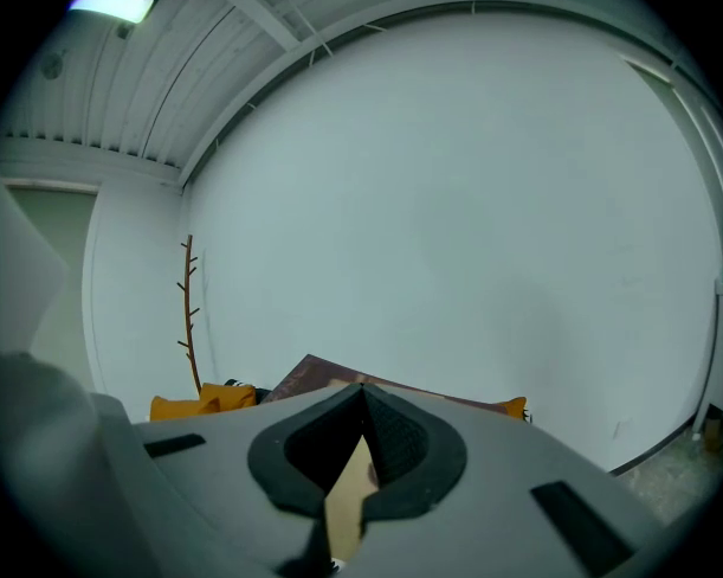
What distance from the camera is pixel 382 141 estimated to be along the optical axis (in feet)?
1.818

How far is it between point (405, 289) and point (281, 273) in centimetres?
53.6

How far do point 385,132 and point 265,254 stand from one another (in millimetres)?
729

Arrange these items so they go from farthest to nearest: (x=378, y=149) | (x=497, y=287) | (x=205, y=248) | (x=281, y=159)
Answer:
(x=205, y=248)
(x=281, y=159)
(x=378, y=149)
(x=497, y=287)

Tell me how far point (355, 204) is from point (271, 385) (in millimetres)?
913

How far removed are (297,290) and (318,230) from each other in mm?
255

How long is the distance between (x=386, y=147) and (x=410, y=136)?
9.3cm

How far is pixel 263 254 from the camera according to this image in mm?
796

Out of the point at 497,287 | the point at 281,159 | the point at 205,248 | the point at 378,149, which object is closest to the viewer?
the point at 497,287

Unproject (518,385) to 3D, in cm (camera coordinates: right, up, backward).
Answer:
(45.6, -27.7, -37.6)

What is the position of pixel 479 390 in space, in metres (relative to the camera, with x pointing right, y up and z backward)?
(0.348, -0.296, -0.426)

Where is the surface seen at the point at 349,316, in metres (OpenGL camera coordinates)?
(-0.041, -0.096, -0.612)

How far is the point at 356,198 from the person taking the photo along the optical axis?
0.597 meters

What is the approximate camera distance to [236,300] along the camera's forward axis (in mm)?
890

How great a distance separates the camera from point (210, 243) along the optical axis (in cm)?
106.1

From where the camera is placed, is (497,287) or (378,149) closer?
(497,287)

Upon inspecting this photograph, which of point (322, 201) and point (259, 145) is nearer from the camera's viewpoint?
point (322, 201)

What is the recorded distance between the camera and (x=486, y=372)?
1.379 feet

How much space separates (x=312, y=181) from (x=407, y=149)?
0.397 meters

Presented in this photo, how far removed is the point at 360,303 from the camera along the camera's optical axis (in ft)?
1.945

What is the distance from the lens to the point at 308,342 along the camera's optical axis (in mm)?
689

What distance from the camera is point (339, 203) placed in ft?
2.058

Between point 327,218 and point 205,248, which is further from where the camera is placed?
point 205,248
